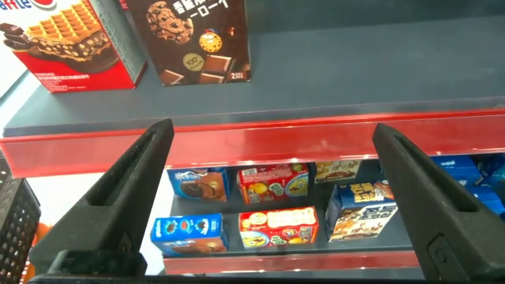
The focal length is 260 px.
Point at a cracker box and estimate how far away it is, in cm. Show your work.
Pixel: (288, 226)
Endpoints: (239, 231), (318, 224)
Apparent size = sqrt((318 - 239)^2 + (231 - 224)^2) = 79 px
Actual size ≈ 14.1 cm
Depth = focal length * actual size / apparent size = 260 * 14.1 / 79 = 46.4 cm
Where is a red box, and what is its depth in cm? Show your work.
Pixel: (274, 181)
Endpoints: (239, 186), (308, 177)
Apparent size = sqrt((308 - 239)^2 + (186 - 177)^2) = 70 px
Actual size ≈ 14.2 cm
Depth = focal length * actual size / apparent size = 260 * 14.2 / 70 = 52.7 cm
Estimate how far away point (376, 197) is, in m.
0.41
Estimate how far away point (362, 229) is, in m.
0.47
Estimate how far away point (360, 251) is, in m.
0.49
